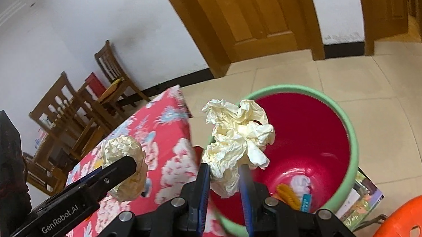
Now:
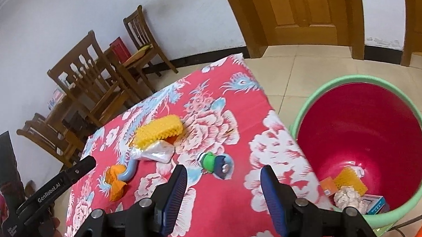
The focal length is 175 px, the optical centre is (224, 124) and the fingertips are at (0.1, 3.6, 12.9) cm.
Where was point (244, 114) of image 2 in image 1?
[164, 144]
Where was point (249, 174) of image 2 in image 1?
[159, 192]
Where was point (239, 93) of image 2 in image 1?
[165, 126]
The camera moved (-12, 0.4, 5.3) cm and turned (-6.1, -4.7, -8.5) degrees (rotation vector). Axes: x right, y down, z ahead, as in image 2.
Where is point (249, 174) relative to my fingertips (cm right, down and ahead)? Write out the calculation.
In image 1: (159, 192)
Lens distortion: too large to triangulate
Depth ~ 20.0 cm
Right of the camera ~ 3.0 cm
Down from the camera ~ 6.0 cm
Offset = (right, down, depth) - fingertips = (3.0, 6.0, 20.0) - (0.1, 3.6, 12.9) = (2.9, 2.4, 7.1) cm
Between the fingers? no
